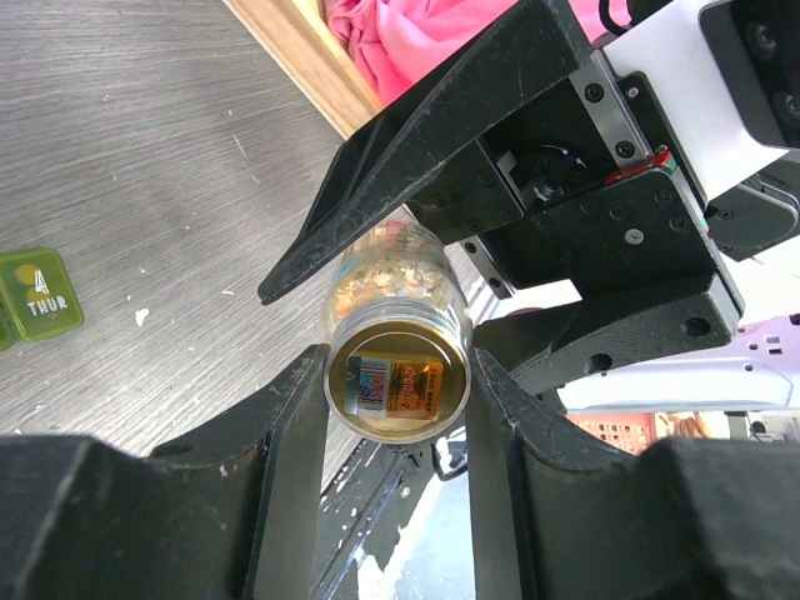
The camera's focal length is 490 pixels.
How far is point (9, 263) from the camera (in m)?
0.213
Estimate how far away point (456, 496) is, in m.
0.569
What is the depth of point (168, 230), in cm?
30.7
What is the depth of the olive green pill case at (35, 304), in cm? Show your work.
Physical size ~ 4.1 cm
Edges: (23, 250), (43, 339)
Apparent size = sqrt((43 - 23)**2 + (339 - 250)**2) = 91 px
Distance from the camera = focal length * physical size / apparent size = 490 * 4.1 / 91 = 22.1 cm
